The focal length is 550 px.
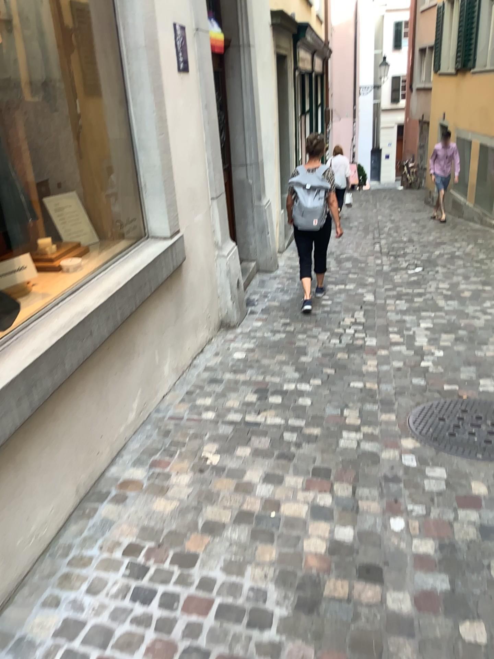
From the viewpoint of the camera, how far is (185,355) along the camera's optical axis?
149 inches

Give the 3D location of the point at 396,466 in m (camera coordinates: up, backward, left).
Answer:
(-0.67, -2.55, -0.70)

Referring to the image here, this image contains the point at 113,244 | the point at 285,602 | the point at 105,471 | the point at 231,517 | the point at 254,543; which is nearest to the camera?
the point at 285,602

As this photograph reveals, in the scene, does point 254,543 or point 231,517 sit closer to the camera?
point 254,543

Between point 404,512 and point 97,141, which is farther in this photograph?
point 97,141

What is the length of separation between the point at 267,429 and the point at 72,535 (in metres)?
1.13

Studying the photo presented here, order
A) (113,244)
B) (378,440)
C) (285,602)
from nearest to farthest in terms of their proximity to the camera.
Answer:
(285,602) < (378,440) < (113,244)

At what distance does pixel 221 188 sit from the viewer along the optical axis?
4793 millimetres

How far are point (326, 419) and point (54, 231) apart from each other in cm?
196

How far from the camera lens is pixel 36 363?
1954mm

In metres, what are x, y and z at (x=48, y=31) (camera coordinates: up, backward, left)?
(1.50, -2.81, 1.02)

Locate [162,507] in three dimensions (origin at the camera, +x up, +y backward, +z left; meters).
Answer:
(-0.77, -2.26, 0.35)

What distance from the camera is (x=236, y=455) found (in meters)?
2.64

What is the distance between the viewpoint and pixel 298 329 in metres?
4.34

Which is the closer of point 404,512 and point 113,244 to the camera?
point 404,512

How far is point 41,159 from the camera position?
3.37 metres

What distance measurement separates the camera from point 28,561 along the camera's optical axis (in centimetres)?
194

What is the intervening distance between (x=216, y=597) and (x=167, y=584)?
18 centimetres

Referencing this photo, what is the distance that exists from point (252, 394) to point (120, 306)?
103 cm

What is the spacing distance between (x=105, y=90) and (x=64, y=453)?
2.13m

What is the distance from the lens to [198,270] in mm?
4035

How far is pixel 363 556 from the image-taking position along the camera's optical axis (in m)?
2.02

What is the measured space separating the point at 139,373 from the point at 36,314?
0.91m
